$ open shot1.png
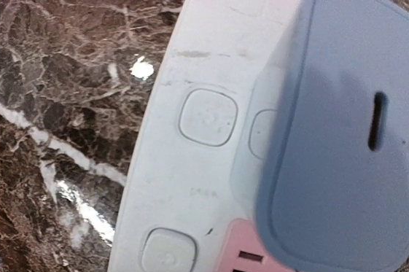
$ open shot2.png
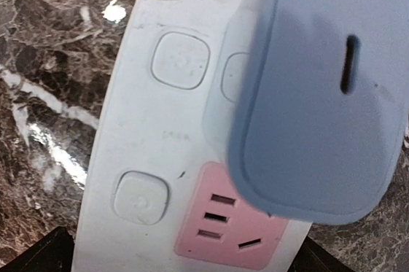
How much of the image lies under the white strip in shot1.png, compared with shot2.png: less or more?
less

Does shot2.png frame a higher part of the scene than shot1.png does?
no

